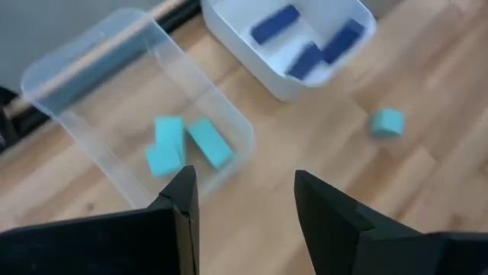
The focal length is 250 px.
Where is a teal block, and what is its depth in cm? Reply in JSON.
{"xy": [207, 137], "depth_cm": 29.8}
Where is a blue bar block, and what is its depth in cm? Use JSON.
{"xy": [268, 29], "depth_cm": 34.6}
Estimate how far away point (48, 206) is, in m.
0.278
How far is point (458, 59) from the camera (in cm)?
41.5
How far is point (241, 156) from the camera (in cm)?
32.5
